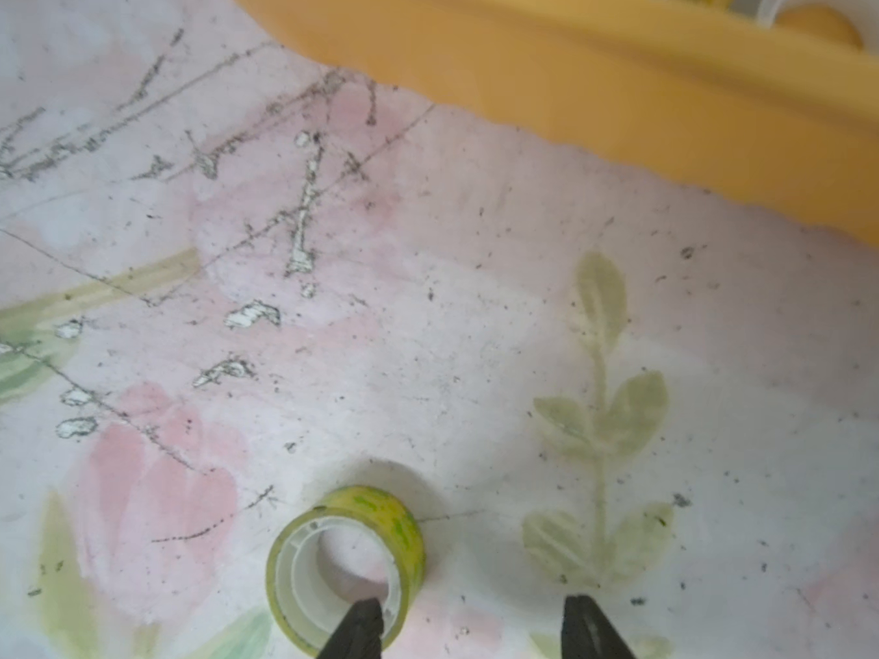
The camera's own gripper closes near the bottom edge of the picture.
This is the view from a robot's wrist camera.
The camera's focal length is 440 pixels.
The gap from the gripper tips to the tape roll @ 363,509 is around 40 millimeters.
